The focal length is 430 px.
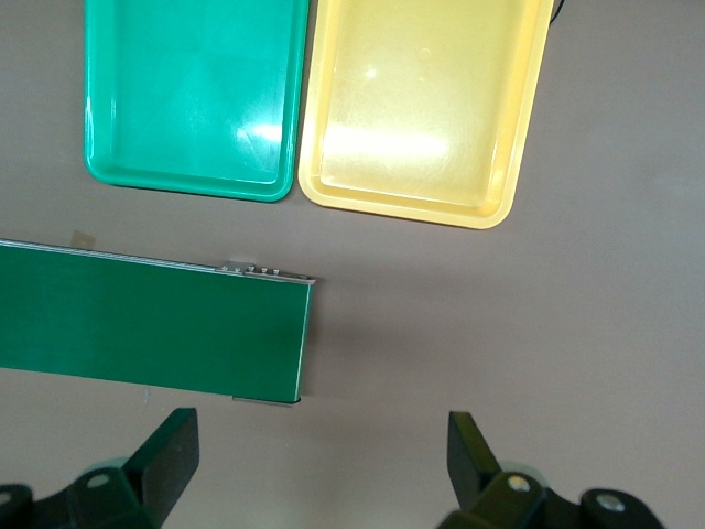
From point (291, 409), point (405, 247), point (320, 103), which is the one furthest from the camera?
point (291, 409)

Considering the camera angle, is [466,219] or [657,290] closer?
[466,219]

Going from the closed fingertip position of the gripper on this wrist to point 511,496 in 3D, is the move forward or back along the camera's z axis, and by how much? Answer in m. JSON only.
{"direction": "back", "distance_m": 0.064}

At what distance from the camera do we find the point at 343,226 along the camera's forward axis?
0.55 m

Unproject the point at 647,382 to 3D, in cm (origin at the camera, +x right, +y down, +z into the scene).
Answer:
(41.2, 16.5, 59.6)

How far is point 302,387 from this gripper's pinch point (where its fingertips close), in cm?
44.3

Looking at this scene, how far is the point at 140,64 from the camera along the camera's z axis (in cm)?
51.6

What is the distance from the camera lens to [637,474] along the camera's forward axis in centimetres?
62.0

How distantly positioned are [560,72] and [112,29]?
54.6 centimetres

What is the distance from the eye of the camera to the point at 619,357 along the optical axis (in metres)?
0.59

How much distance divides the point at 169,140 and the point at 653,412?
75.9 centimetres

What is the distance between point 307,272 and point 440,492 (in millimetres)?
377

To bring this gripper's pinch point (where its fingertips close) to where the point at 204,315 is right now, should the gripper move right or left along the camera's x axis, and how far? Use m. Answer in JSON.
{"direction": "left", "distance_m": 0.165}

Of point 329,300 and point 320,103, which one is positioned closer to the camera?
point 320,103

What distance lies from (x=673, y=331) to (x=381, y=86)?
516 mm

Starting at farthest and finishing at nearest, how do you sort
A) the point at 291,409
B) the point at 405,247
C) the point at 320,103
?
the point at 291,409 > the point at 405,247 > the point at 320,103

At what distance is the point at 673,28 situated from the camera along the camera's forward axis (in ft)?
1.69

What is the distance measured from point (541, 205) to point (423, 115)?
192mm

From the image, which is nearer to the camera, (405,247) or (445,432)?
(405,247)

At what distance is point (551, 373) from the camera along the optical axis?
59.1 cm

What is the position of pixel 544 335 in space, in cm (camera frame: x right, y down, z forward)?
(25.9, 9.5, 58.2)

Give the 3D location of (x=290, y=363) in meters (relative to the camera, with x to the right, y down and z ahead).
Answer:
(-0.078, 0.116, 0.512)

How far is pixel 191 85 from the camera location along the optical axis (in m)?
0.52

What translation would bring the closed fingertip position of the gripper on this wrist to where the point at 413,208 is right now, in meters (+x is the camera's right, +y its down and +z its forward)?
(0.083, -0.131, 0.365)

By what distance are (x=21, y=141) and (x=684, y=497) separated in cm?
103.7

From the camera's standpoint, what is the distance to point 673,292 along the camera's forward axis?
0.57 m

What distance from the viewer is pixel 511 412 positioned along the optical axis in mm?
600
